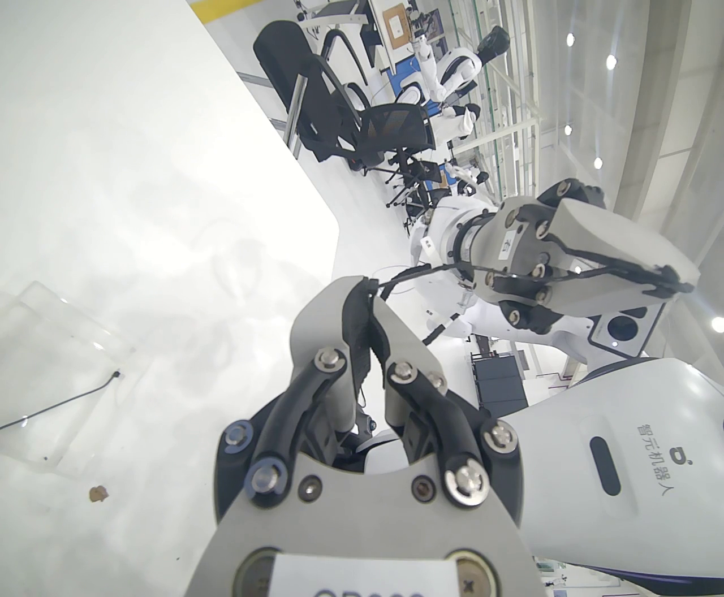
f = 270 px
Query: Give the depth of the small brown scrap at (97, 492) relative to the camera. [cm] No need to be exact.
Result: about 18 centimetres
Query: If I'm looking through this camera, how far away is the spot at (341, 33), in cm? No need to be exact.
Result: about 113 centimetres
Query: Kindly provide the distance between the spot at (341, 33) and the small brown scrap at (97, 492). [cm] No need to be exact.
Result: about 162 centimetres
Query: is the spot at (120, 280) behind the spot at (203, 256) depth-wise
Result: no
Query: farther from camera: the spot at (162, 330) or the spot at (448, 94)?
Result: the spot at (448, 94)
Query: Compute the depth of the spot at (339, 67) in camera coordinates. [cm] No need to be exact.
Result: about 257 centimetres
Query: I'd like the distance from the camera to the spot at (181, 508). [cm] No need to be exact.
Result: about 23 centimetres
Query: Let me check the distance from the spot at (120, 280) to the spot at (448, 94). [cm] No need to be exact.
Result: about 263 centimetres
